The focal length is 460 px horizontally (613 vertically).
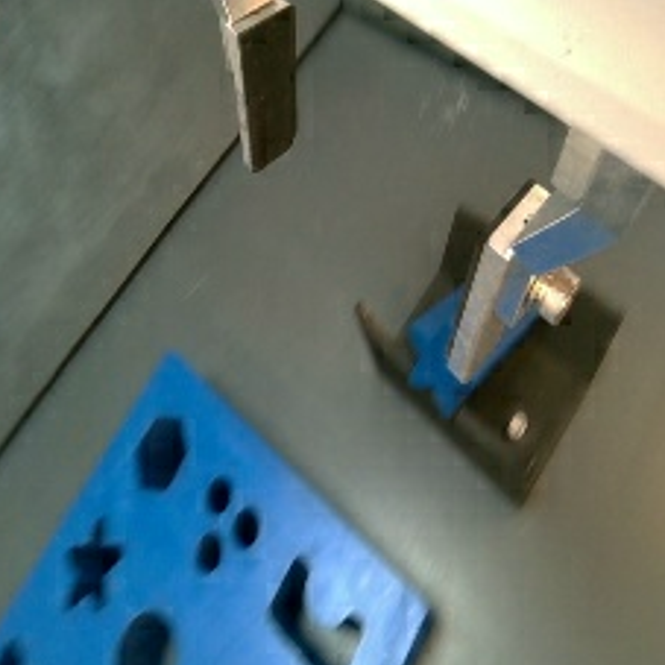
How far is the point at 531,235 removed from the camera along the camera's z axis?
95 millimetres

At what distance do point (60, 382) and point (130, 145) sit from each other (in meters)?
0.185

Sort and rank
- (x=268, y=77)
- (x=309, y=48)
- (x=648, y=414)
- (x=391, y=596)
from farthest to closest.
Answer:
(x=309, y=48), (x=648, y=414), (x=391, y=596), (x=268, y=77)

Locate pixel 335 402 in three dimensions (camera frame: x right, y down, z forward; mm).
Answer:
(2, 40, 348)

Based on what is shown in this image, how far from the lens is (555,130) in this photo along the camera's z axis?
376mm

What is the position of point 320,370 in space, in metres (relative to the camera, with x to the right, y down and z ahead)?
(-0.009, 0.022, 0.362)

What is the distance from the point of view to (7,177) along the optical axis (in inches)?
16.07

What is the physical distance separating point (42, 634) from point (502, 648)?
0.290m

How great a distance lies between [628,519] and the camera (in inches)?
10.57

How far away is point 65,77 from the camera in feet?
1.369

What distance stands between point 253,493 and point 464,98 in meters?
0.317

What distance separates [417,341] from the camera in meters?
0.255

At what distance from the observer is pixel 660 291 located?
308 mm

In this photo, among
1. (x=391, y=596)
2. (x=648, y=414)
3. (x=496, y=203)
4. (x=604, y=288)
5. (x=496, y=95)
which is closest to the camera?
(x=391, y=596)

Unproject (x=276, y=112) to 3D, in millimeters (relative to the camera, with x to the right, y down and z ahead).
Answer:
(-17, -50, 138)

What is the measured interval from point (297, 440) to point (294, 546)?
84 millimetres

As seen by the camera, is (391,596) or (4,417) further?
(4,417)

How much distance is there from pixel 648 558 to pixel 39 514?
0.453 meters

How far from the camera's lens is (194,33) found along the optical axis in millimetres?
450

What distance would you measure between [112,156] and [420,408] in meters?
0.340

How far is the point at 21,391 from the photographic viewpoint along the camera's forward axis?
0.428 m

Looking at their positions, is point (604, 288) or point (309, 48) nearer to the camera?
point (604, 288)

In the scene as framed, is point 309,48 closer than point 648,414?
No
